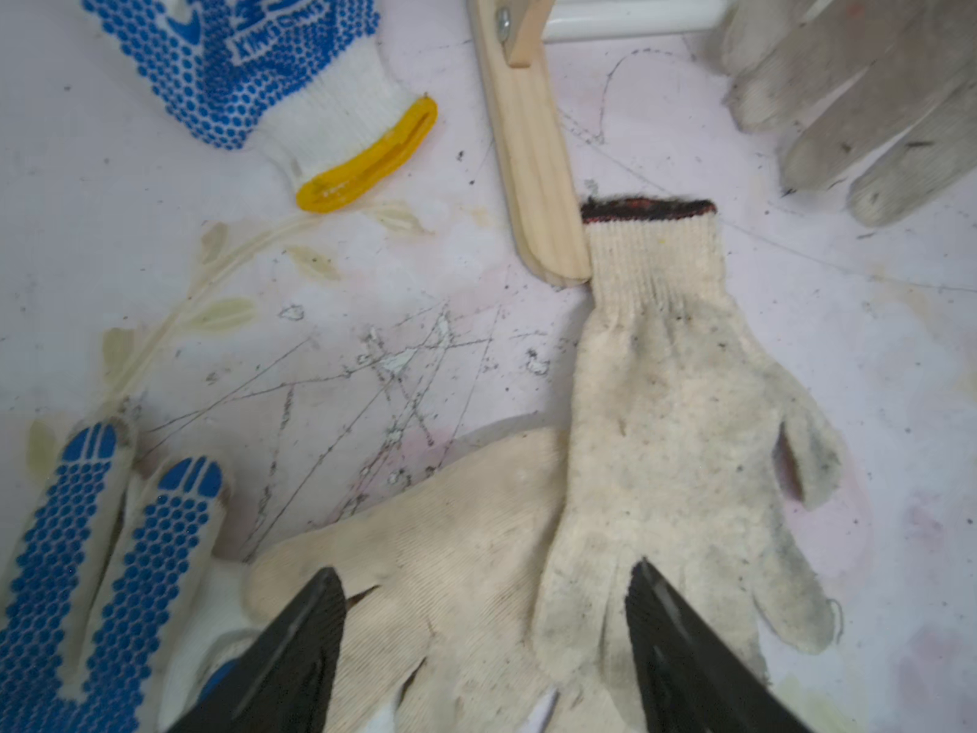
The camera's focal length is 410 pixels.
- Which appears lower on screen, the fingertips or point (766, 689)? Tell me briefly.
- Point (766, 689) is lower in the shot.
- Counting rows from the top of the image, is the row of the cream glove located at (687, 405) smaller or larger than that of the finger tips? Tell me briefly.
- The row number is smaller for the cream glove located at (687, 405).
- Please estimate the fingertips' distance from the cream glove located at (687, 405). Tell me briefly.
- roughly 5.0 inches
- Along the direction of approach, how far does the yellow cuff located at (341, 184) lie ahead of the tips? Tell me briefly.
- Around 5.2 inches forward.
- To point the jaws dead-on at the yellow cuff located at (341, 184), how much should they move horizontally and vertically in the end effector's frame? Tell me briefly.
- 2.5 inches to the left and 2.7 inches up.
